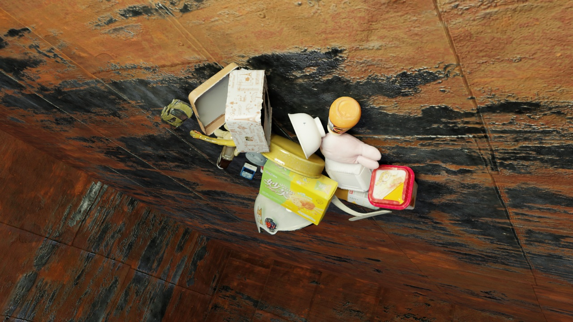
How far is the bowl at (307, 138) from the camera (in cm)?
98.6
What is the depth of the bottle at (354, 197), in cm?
127.4
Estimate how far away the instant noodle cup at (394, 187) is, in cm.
111.1
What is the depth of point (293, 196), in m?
1.163
